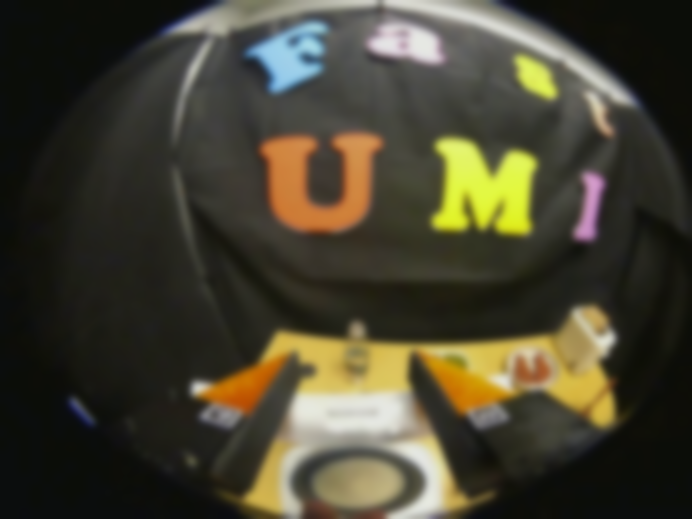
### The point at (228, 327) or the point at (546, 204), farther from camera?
The point at (228, 327).

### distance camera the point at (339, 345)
~22.5 inches.

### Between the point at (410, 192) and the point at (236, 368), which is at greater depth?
The point at (236, 368).

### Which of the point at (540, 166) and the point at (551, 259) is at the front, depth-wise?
The point at (540, 166).

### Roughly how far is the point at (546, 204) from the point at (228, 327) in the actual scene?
~47.0 inches.

